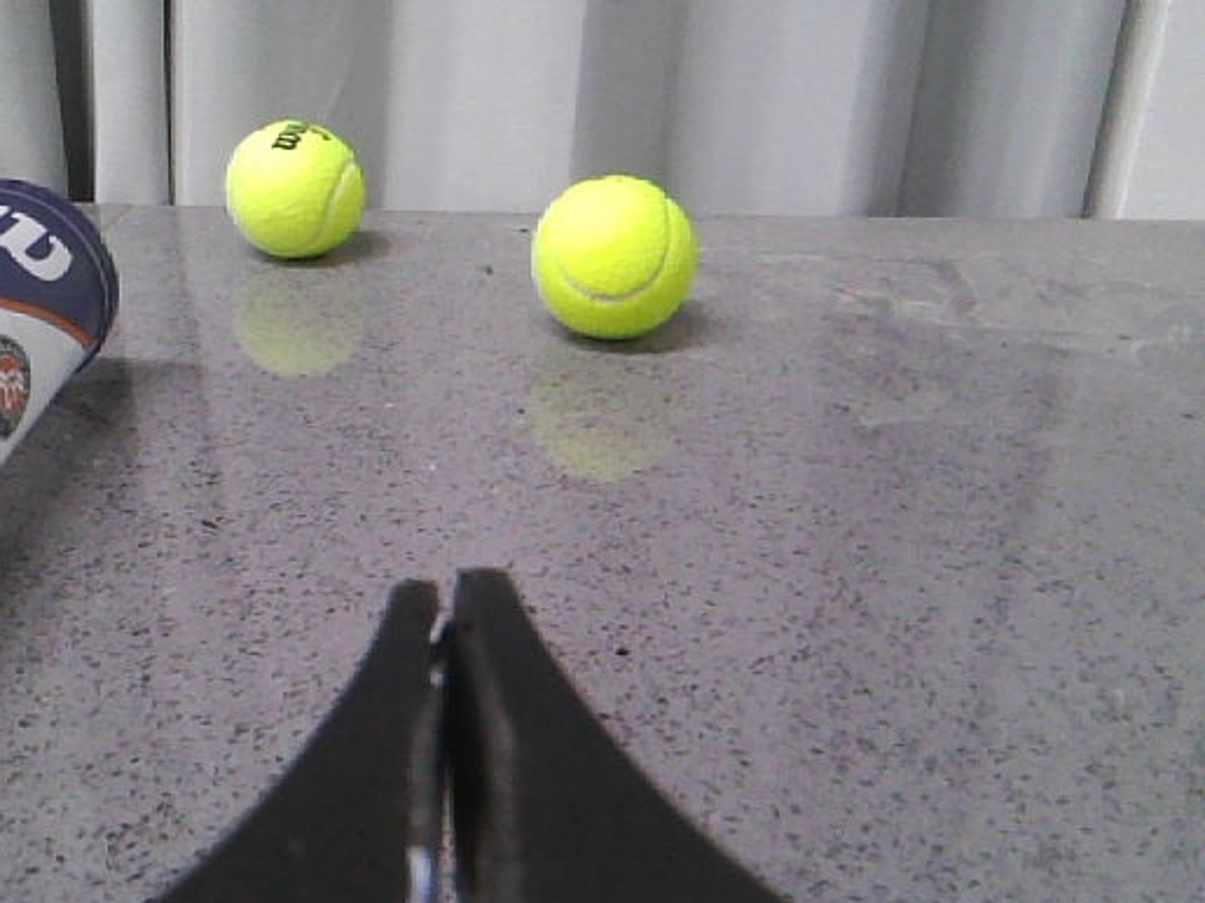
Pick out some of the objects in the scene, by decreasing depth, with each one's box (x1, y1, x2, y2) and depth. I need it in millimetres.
yellow tennis ball: [225, 119, 365, 260]; 540 mm
yellow tennis ball: [531, 175, 697, 339]; 442 mm

